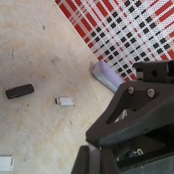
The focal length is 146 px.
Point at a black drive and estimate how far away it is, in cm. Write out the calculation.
Position in the image: (19, 91)
Opposite edges: (6, 95), (33, 87)
Span in the image = √((33 - 6)² + (95 - 87)²) = 28 px
Physical span ≈ 5.3 cm
Distance = focal length × physical span / span in the image = 146 × 5.3 / 28 = 27.6 cm
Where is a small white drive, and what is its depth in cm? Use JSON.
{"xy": [64, 101], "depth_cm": 36.9}
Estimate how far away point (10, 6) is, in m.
0.398
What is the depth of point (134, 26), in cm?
66.6
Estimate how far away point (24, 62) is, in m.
0.340
